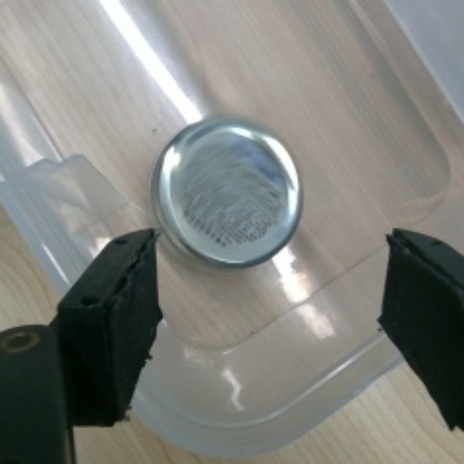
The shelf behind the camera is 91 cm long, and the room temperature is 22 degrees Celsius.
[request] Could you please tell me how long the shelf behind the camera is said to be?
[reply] The shelf is said to be 91 cm long.
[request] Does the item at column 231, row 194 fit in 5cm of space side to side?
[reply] No
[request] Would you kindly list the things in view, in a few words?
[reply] Round silver object, clear container, black gripper fingers, wood-grain surface
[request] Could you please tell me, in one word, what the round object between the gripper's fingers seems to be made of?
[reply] Metal
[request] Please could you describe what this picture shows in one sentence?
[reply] A shiny round silver object sits in a clear plastic container on a light wood-grain surface, with black gripper fingers on either side.
